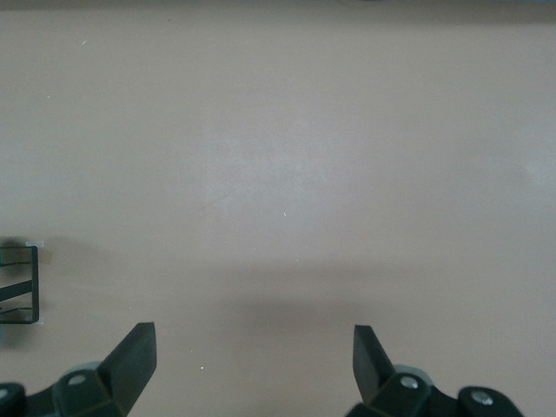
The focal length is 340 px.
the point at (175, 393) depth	22.6in
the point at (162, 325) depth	22.5in
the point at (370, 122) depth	22.2in
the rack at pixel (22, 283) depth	21.1in
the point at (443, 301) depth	22.3in
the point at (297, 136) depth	22.2in
